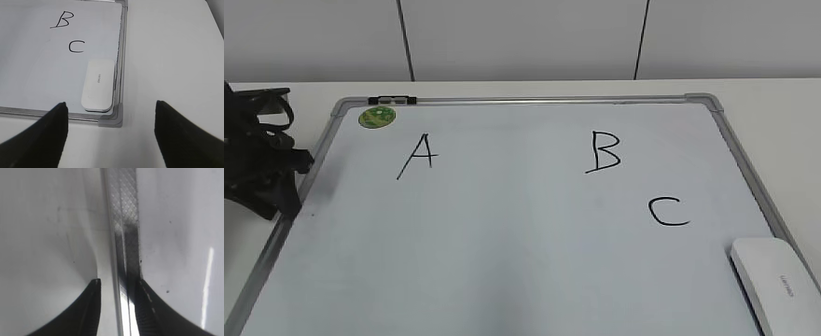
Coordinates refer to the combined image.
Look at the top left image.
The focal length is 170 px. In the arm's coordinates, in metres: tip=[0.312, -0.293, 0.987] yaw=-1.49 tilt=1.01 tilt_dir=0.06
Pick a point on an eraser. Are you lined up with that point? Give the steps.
Eraser: pixel (98, 86)
Spot straight below the gripper: (104, 159)
Offset right in the picture ≈ -0.014 m
Offset up in the picture ≈ 0.138 m
Picture right, in the arm's axes = (cos(yaw), sin(yaw)) = (cos(-1.49), sin(-1.49)) = (0.081, -0.997)
Picture up, in the arm's axes = (-sin(yaw), cos(yaw)) = (0.997, 0.081)
Move = offset right · picture right + offset up · picture up = -0.014 · (0.081, -0.997) + 0.138 · (0.997, 0.081) = (0.136, 0.025) m
Goal = tip + move = (0.312, -0.293) + (0.136, 0.025) = (0.448, -0.268) m
Distance to move = √(0.136² + 0.025²) = 0.138 m
Lined up (within 0.02 m)? 0.138 ≥ 0.02, so no
